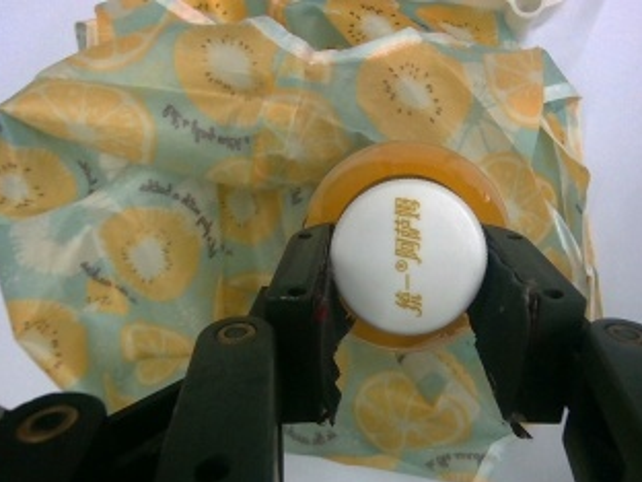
Does a 0.6 in opening suffice to grasp the white cap at <408, 244> across its width?
A) Yes
B) No
B
